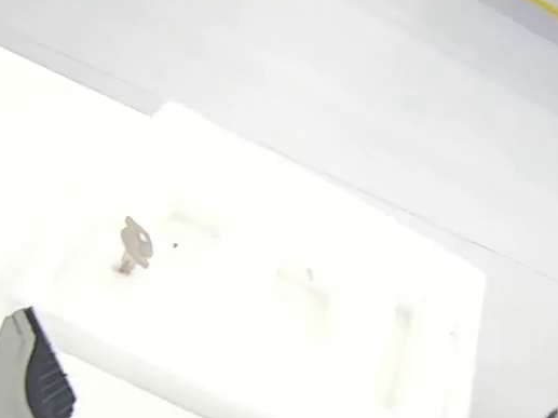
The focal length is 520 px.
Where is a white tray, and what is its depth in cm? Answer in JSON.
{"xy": [298, 359], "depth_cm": 34.3}
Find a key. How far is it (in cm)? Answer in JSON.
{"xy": [132, 243], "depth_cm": 31.6}
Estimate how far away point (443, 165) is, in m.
1.55
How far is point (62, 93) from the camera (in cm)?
41.9
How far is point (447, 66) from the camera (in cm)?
184.1
